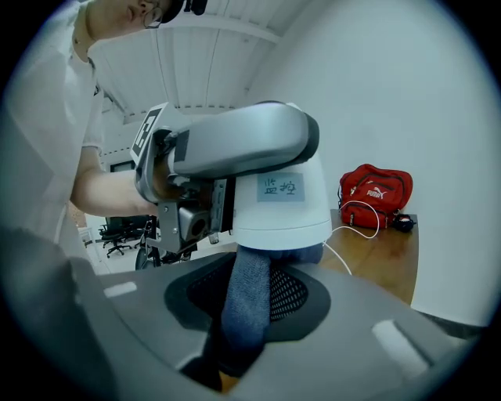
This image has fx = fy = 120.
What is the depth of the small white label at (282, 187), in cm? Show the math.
Actual size ≈ 2.7 cm
Opposite edges: (257, 187), (304, 187)
Apparent size = 304 - 257 = 47 px
Distance from the camera = focal length * actual size / apparent size = 120 * 2.7 / 47 = 6.9 cm
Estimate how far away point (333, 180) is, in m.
0.805
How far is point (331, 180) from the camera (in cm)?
82.3
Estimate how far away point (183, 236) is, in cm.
9.4
